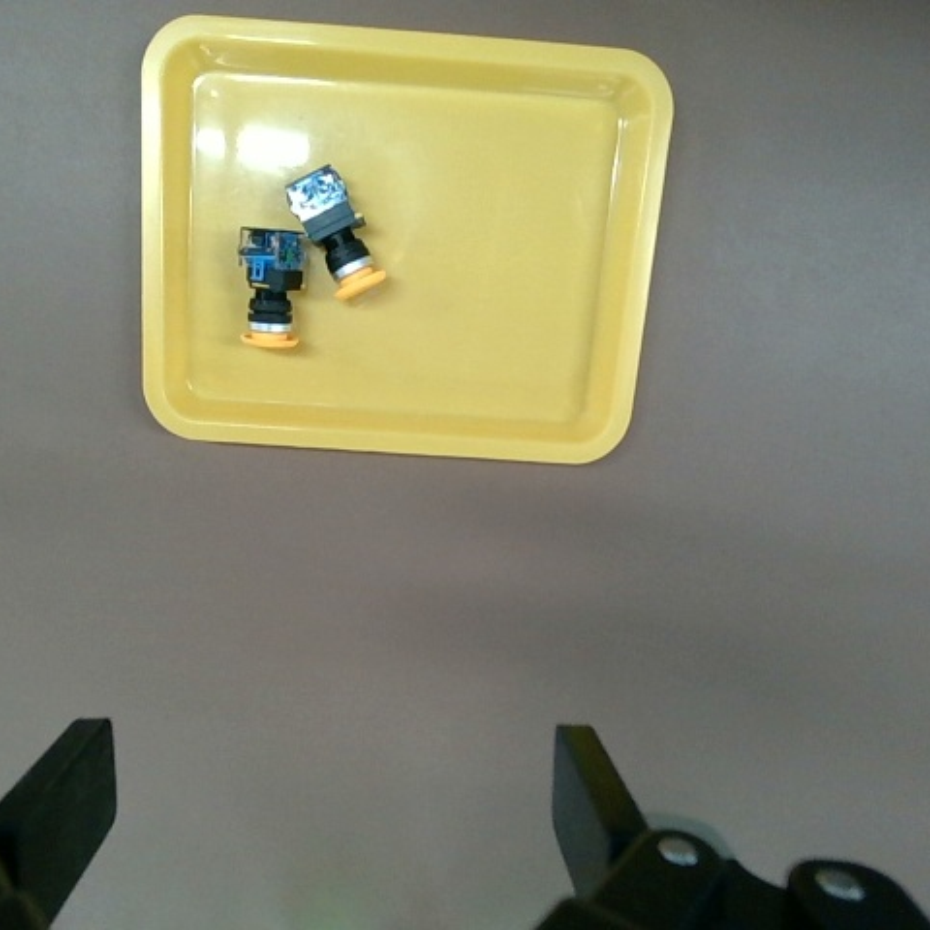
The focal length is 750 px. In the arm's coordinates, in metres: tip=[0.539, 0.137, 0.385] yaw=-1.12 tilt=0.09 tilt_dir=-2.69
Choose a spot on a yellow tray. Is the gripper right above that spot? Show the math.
Yellow tray: at (498, 163)
Where the gripper would land: (369, 447)
Gap right in the picture ≈ 0.090 m
Gap up in the picture ≈ 0.190 m
Picture right, in the arm's axes = (cos(yaw), sin(yaw)) = (cos(-1.12), sin(-1.12)) = (0.436, -0.900)
Picture up, in the arm's axes = (-sin(yaw), cos(yaw)) = (0.900, 0.436)
Move = gap right · picture right + gap up · picture up = 0.090 · (0.436, -0.900) + 0.190 · (0.900, 0.436) = (0.210, 0.002) m
Target = tip + move = (0.539, 0.137) + (0.210, 0.002) = (0.749, 0.139) m
Distance to move = √(0.210² + 0.002²) = 0.210 m
Lined up (within 0.02 m)? 0.210 ≥ 0.02, so no
